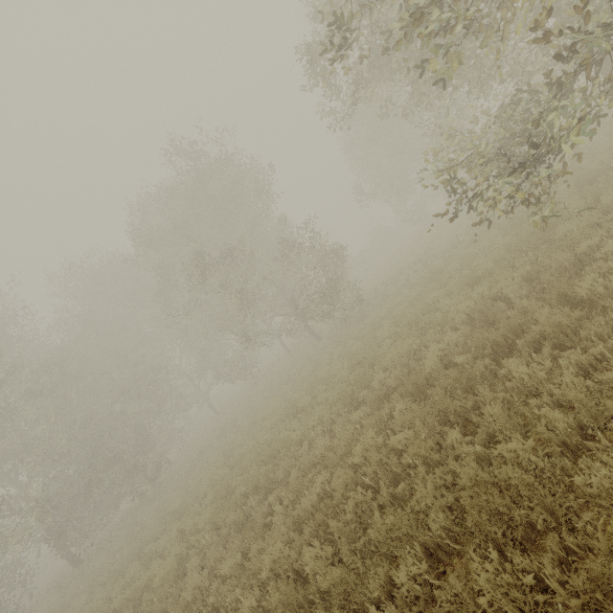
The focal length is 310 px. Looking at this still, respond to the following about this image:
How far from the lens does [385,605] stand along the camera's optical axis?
3363 mm

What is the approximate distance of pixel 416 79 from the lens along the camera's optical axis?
1020 centimetres

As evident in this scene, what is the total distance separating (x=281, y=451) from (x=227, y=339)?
738 inches

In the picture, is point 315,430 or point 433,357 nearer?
point 433,357

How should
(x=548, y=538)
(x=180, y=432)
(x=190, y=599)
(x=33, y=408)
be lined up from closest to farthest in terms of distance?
(x=548, y=538) → (x=190, y=599) → (x=33, y=408) → (x=180, y=432)

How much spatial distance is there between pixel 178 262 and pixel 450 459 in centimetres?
1884

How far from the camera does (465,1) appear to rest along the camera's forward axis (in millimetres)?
4160

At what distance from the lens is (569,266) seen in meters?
6.01

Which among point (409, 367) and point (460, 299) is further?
point (460, 299)

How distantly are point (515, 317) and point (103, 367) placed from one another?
26703mm

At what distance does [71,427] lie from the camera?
688 inches

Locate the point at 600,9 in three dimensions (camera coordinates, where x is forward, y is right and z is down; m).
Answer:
(4.85, 4.65, -4.71)

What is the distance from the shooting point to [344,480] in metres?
5.34

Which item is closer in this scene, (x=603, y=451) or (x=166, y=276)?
(x=603, y=451)

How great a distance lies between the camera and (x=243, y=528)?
771 cm

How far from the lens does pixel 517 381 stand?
15.4ft

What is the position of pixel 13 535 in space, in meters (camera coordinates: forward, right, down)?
(14.40, -13.75, 10.78)

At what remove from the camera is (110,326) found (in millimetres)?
23375

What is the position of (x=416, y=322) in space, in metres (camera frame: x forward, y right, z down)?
(9.80, 3.51, 0.51)

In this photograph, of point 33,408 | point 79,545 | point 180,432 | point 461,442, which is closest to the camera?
point 461,442

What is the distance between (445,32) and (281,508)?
8.95 m

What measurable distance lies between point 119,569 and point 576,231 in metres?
18.3

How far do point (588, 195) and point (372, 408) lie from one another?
7.78 metres
